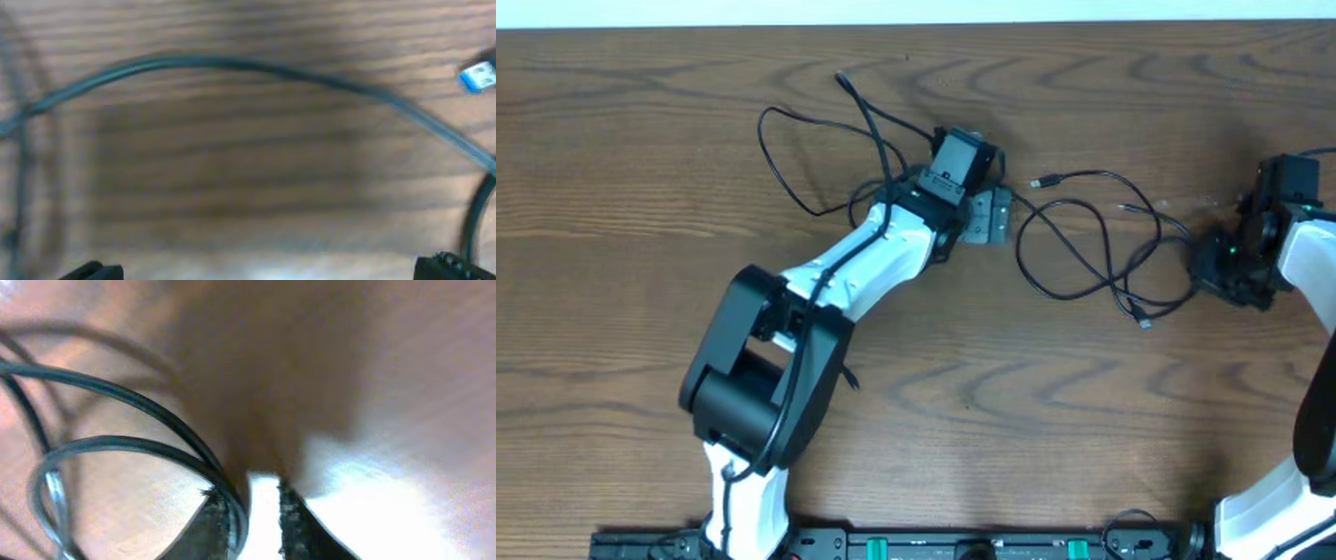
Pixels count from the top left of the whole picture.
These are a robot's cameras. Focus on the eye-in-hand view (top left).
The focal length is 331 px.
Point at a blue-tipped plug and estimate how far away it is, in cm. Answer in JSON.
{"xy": [489, 74], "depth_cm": 14.4}
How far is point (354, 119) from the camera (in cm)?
14.0
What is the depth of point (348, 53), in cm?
14.2
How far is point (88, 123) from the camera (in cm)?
12.7
